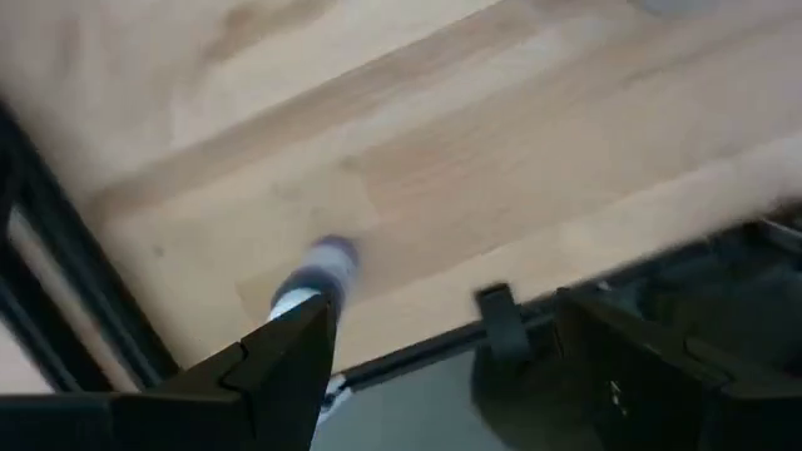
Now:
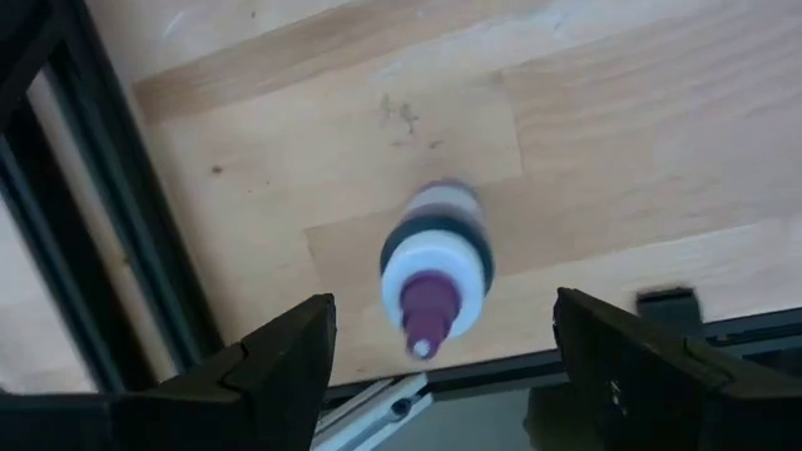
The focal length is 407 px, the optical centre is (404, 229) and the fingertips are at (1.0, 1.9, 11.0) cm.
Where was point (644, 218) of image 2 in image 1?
[466, 241]
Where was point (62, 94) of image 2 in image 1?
[30, 218]
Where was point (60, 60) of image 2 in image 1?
[27, 195]
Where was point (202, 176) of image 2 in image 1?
[148, 257]
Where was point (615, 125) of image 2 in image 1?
[436, 182]
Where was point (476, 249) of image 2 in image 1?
[356, 280]
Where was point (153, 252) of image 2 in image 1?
[118, 321]
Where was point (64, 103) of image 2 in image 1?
[32, 223]
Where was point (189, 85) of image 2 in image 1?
[128, 192]
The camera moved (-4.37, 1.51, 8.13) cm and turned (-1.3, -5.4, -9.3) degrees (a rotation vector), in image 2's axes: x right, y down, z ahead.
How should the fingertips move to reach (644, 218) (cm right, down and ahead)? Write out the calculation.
Match in image 1: (466, 241)
Lens distortion: small
Corrected for the turn = (466, 241) rotated by (1.3, 5.4, 9.3) degrees = (504, 245)
Shift in x = 504 - 644 = -140 px
Pixels from centre = 504 - 404 = 100 px
Depth = (focal length · move right - pixels from centre · move ahead) / shift = (407 · (-4.37) - 100 · 8.13) / (-140) = (-1778.59 - 813) / (-140) = -2591.59 / (-140) = 18.5 cm
Right of the camera = (x - centre x) · depth / focal length = (644 - 404) · 18.5 / 407 = 10.9 cm
Down from the camera = (y - centre y) · depth / focal length = (218 - 229) · 18.5 / 407 = -0.5 cm
From the fingertips = (right, down, depth) - fingertips = (10.9, -0.5, 18.5) - (1.0, 1.9, 11.0) = (9.9, -2.4, 7.5) cm
Is that point where the fingertips would close? no
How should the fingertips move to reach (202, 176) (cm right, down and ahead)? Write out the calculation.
Match in image 1: (148, 257)
Lens distortion: small
Corrected for the turn = (148, 257) rotated by (1.3, 5.4, 9.3) degrees = (198, 210)
Shift in y = 210 - 176 = 34 px
Pixels from centre = 210 - 229 = -19 px
Depth = (focal length · move down - pixels from centre · move ahead) / shift = (407 · 1.51 - (-19) · 8.13) / 34 = (614.57 - (-154.47)) / 34 = 769.04 / 34 = 22.6 cm
Right of the camera = (x - centre x) · depth / focal length = (202 - 404) · 22.6 / 407 = -11.2 cm
Down from the camera = (y - centre y) · depth / focal length = (176 - 229) · 22.6 / 407 = -2.9 cm
From the fingertips = (right, down, depth) - fingertips = (-11.2, -2.9, 22.6) - (1.0, 1.9, 11.0) = (-12.2, -4.8, 11.6) cm
Is that point where the fingertips would close? no
